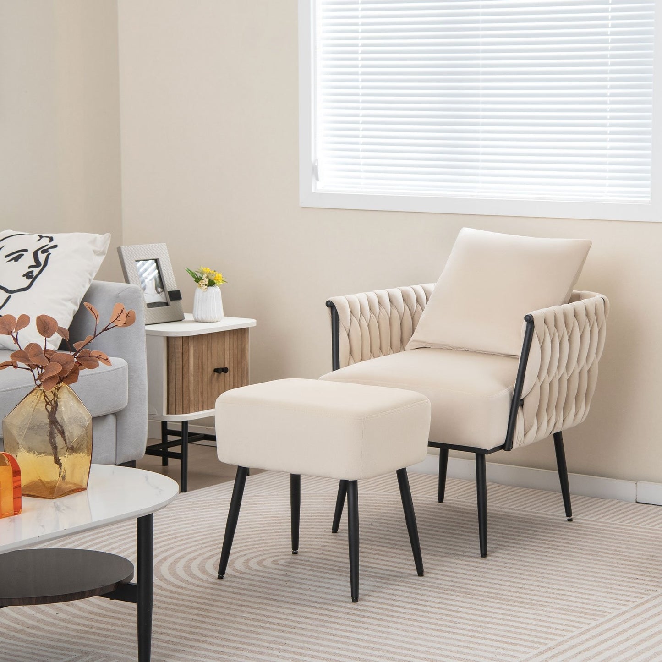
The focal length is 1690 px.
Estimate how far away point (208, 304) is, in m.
6.35
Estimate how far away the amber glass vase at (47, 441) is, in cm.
343.4
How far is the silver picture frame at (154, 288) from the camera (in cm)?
636.2
